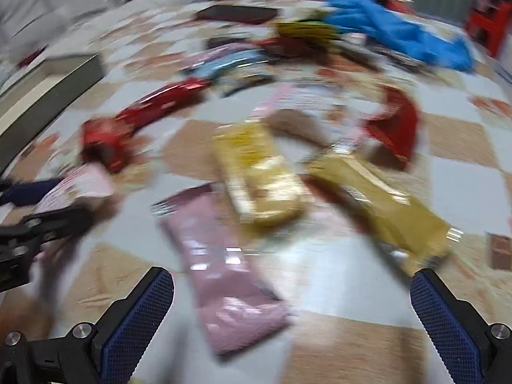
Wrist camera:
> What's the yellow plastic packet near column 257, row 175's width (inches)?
around 1.5 in
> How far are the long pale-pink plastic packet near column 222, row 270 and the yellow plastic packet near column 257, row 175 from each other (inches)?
around 2.3 in
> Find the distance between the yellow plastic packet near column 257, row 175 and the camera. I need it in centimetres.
around 16.3 cm
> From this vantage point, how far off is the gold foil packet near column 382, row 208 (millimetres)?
around 146 mm
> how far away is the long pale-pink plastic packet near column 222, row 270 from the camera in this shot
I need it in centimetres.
around 13.2 cm
